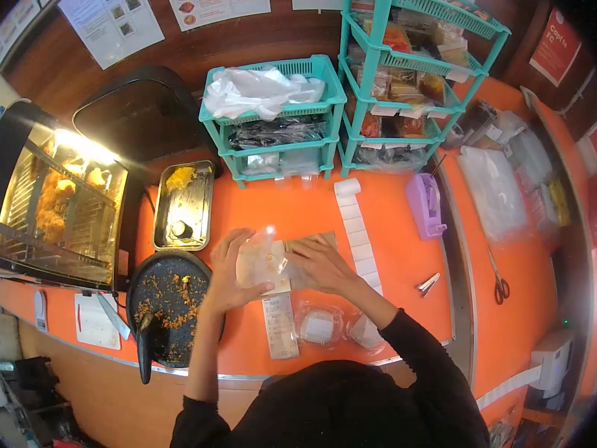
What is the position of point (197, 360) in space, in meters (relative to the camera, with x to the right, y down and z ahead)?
(-0.182, 0.248, 0.335)

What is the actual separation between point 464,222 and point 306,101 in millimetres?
575

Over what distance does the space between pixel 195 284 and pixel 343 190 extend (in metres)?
0.52

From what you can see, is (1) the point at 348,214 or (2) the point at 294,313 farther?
(1) the point at 348,214

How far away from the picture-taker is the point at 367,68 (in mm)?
345

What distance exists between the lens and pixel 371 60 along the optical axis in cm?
32.0

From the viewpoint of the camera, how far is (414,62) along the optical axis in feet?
1.06

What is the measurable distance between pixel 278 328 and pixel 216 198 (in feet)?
1.53

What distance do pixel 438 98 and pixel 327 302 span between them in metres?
0.61

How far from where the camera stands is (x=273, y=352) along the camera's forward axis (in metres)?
0.56

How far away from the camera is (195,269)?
599 millimetres

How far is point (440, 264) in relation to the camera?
626 millimetres

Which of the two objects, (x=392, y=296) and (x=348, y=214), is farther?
(x=348, y=214)

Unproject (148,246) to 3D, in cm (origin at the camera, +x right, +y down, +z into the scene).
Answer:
(-50.2, 7.3, 65.0)

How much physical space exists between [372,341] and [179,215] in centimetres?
70.6

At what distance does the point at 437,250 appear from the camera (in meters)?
0.65

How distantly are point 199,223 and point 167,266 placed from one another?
6.92 inches

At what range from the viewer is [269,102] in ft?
1.33

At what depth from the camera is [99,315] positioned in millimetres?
556

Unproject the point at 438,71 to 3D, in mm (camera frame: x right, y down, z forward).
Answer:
(301, -323, 337)
